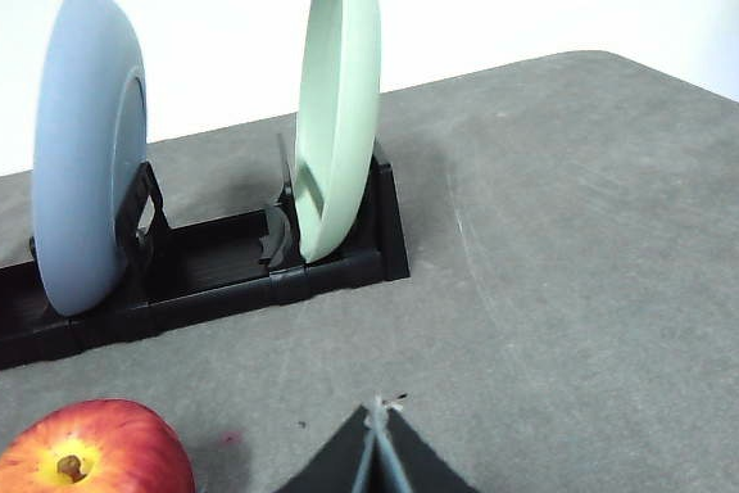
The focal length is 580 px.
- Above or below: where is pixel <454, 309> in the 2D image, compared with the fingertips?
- Above.
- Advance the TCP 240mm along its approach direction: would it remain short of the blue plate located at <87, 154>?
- Nope.
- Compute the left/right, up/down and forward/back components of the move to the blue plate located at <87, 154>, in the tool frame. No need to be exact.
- Left by 0.14m; up by 0.04m; forward by 0.18m.
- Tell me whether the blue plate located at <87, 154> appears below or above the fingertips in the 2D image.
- Above.
